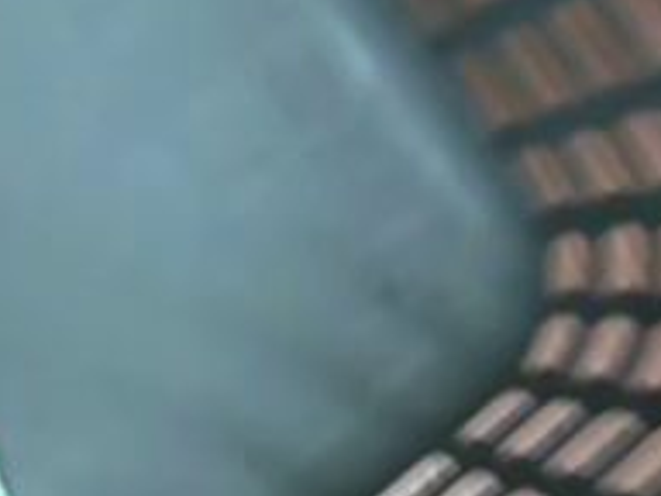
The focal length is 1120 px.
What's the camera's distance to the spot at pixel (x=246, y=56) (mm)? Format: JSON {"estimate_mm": 364}
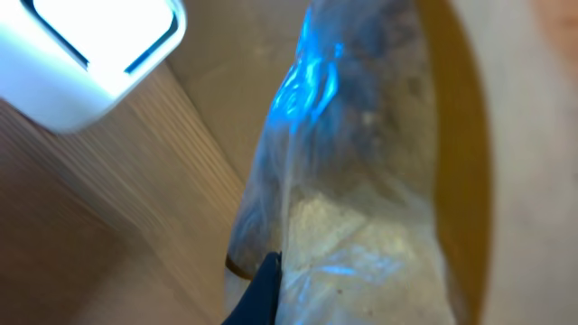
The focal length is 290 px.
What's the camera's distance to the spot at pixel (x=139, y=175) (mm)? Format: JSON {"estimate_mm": 287}
